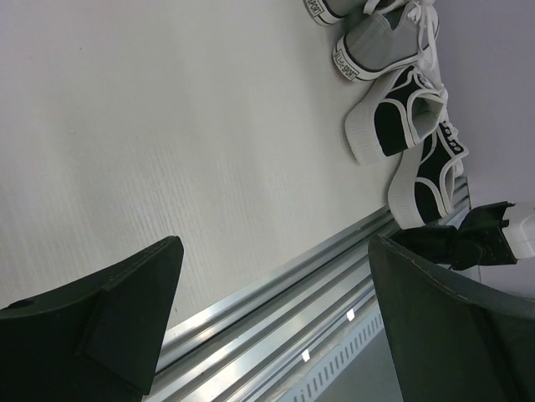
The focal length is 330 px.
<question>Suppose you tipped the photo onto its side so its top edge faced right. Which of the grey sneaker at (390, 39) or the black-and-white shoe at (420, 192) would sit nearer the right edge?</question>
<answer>The grey sneaker.</answer>
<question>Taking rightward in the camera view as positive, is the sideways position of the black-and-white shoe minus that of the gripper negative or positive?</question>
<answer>Positive.</answer>
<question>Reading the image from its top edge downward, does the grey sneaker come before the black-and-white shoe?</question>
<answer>Yes.</answer>
